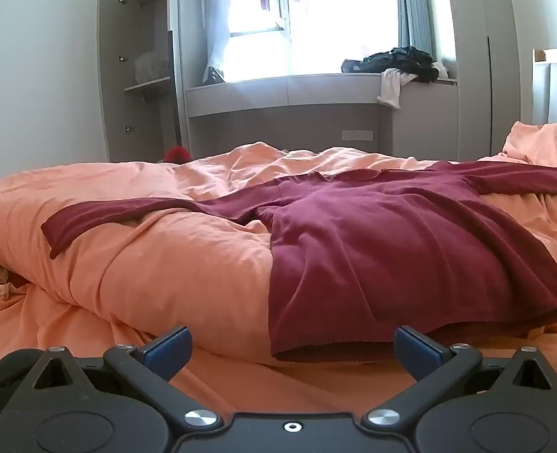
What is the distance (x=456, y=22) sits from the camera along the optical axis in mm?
1563

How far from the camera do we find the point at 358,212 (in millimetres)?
384

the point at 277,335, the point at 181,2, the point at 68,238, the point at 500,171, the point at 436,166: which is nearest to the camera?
the point at 277,335

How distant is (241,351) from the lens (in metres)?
0.314

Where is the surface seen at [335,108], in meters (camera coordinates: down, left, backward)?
(-0.964, -0.452, -2.403)

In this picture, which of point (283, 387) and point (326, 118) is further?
point (326, 118)

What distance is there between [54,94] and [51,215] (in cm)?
149.0

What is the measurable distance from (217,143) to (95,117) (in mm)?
1078

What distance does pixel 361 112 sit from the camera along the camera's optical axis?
2390 millimetres

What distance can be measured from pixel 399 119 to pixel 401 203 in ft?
5.713

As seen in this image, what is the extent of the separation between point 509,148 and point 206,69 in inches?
82.58

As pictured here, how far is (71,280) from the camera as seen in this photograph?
0.430 m

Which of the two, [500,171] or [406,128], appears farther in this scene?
[406,128]

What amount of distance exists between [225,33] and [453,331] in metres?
2.588

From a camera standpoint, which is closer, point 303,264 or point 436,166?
point 303,264

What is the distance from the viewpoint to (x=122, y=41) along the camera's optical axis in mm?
1905

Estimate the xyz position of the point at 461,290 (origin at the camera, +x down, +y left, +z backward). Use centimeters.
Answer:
(6.0, -18.0, -26.8)

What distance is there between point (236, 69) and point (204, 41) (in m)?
0.435

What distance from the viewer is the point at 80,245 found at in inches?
16.60

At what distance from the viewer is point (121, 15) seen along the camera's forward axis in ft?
5.954

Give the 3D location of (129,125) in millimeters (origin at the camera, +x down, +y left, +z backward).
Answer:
(-793, 1148, -2143)

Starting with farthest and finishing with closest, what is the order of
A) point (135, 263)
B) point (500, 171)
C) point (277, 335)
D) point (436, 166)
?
1. point (436, 166)
2. point (500, 171)
3. point (135, 263)
4. point (277, 335)

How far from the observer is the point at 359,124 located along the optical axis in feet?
7.975
